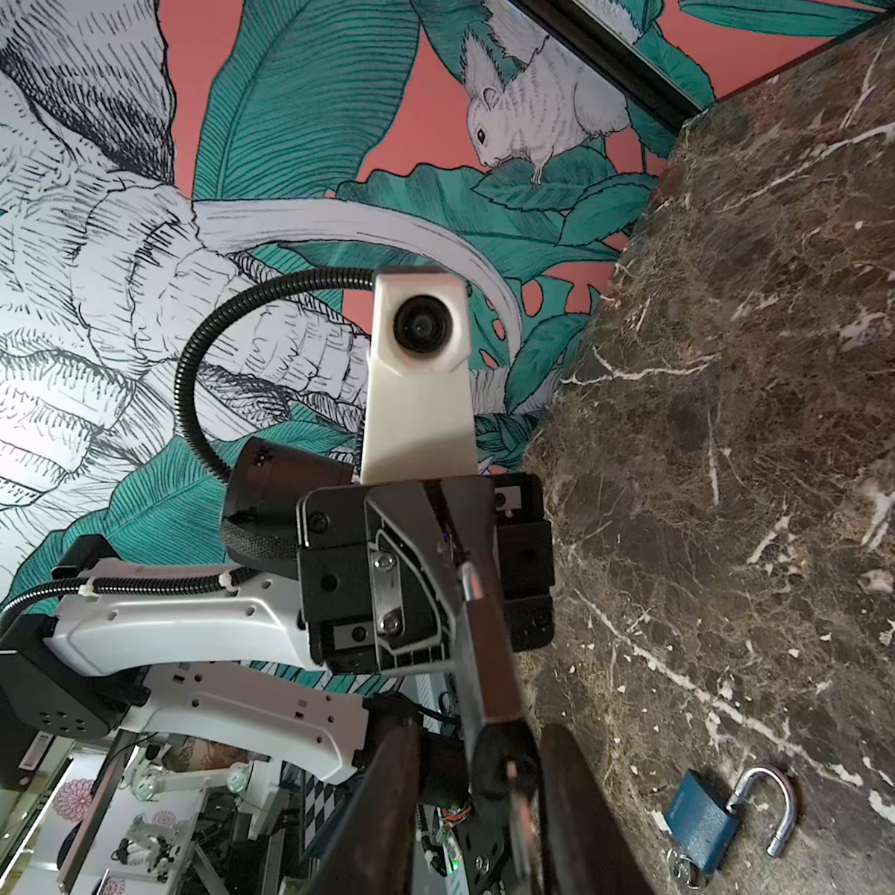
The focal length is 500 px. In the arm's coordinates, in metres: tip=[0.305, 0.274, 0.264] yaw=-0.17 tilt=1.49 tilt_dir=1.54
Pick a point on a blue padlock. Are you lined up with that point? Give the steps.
Blue padlock: pixel (704, 825)
Spot straight below the gripper: (471, 752)
Gap right in the picture ≈ -0.127 m (as if seen from straight overhead; perspective puts the point's pixel right of the landing spot)
Gap up in the picture ≈ 0.073 m (as if seen from straight overhead; perspective puts the point's pixel below the landing spot)
Picture right, in the arm's axes = (cos(yaw), sin(yaw)) = (cos(-0.17), sin(-0.17)) = (0.986, -0.169)
Picture up, in the arm's axes = (-sin(yaw), cos(yaw)) = (0.169, 0.986)
Move = gap right * picture right + gap up * picture up = -0.127 * (0.986, -0.169) + 0.073 * (0.169, 0.986) = (-0.113, 0.093) m
Target = tip + move = (0.305, 0.274) + (-0.113, 0.093) = (0.192, 0.367) m
Length of the move = sqrt((-0.113)^2 + 0.093^2) = 0.146 m
Lined up (within 0.02 m)? 0.146 >= 0.02, so no
